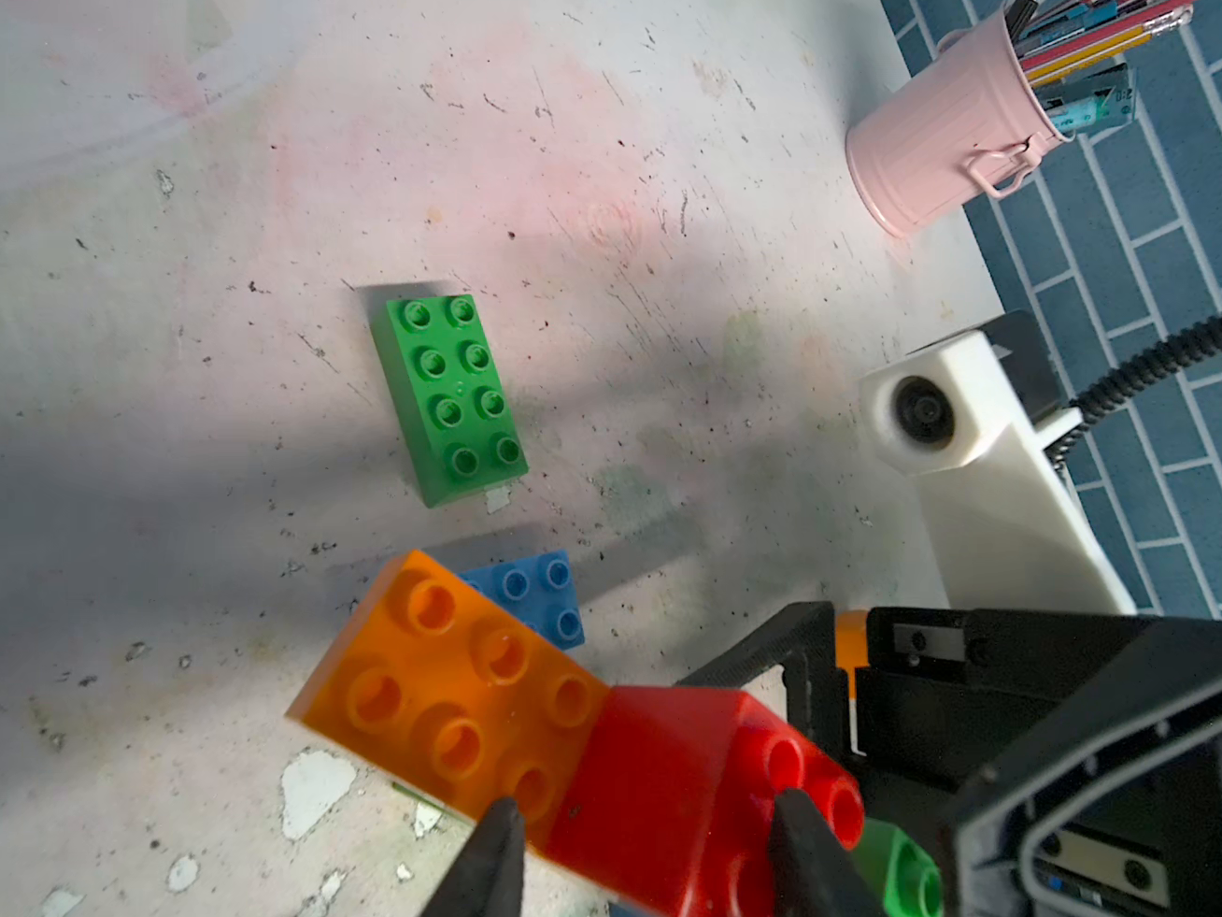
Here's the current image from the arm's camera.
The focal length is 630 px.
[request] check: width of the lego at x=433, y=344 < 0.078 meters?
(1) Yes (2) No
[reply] 1
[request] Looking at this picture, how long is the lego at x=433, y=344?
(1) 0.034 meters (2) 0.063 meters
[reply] 2
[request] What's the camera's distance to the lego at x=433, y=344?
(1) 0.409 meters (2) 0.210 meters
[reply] 2
